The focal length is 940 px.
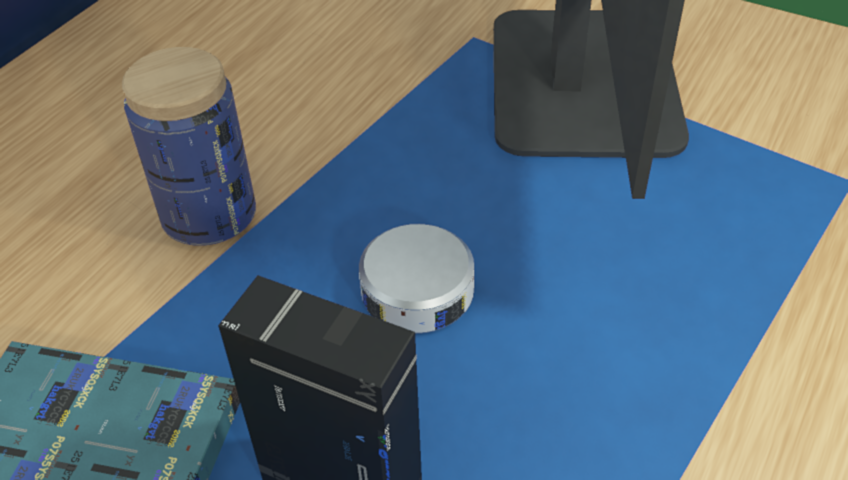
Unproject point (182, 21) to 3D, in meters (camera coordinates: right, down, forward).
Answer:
(-0.252, -0.228, 0.984)

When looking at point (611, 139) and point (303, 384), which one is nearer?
point (303, 384)

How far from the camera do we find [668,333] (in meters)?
0.69

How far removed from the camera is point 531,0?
3.271 feet

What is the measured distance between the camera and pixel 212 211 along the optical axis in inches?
28.66

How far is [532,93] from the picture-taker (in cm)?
86.9

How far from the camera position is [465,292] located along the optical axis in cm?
68.3

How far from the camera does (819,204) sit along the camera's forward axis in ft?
2.54

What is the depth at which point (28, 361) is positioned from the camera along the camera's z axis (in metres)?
0.65

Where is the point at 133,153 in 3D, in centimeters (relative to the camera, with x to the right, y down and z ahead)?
(-25.8, -7.7, 84.0)

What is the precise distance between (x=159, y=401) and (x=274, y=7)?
51.3 centimetres

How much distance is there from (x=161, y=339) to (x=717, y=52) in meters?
0.59

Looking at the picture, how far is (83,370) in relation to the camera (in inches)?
25.43

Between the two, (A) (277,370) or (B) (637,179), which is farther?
(B) (637,179)

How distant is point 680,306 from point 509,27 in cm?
37.1

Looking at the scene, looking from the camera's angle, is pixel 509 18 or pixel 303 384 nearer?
pixel 303 384

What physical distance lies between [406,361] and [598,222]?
0.32 m

